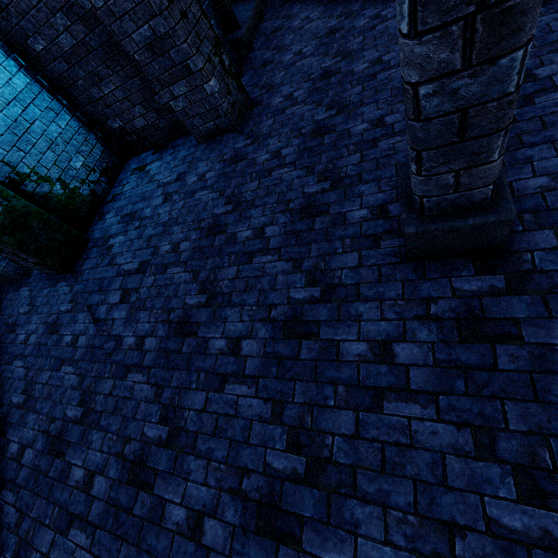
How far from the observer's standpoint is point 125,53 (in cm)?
483

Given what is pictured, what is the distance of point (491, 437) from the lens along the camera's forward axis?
1800 millimetres

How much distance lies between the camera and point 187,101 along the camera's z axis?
4.91 m

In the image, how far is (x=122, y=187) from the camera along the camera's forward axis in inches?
253

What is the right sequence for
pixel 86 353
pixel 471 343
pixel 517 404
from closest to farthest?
pixel 517 404, pixel 471 343, pixel 86 353

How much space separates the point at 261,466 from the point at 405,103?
2767 mm

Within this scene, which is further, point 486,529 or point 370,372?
point 370,372

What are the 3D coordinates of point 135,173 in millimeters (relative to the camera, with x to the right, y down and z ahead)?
(-3323, -2434, 6465)

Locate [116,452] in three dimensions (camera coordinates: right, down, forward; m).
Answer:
(-1.75, 1.87, 3.00)

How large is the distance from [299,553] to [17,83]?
8040 mm

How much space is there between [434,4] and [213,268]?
315 cm

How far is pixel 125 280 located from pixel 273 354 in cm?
309

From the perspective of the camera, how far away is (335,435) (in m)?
2.19

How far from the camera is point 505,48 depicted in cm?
120

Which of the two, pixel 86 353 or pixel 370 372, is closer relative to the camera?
pixel 370 372

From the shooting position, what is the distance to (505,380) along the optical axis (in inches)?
74.9

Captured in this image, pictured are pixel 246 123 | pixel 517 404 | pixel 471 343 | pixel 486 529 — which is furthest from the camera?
pixel 246 123

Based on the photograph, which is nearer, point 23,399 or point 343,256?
point 343,256

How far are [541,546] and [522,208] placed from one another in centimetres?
231

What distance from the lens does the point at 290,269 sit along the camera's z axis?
3145 millimetres

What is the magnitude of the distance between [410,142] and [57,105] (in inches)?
282

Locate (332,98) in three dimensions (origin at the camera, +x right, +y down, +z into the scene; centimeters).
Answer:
(84, -282, 437)

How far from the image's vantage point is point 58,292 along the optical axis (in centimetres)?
529
